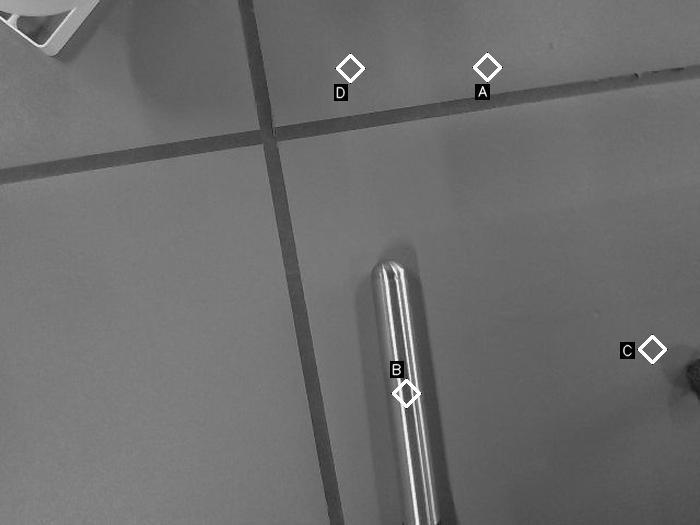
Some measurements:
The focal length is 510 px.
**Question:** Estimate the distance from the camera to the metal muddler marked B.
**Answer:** 33.6 cm

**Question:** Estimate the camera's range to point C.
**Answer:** 36.5 cm

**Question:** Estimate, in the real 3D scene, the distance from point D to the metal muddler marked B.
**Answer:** 22.1 cm

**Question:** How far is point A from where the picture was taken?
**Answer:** 35.3 cm

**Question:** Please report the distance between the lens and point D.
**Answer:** 34.5 cm

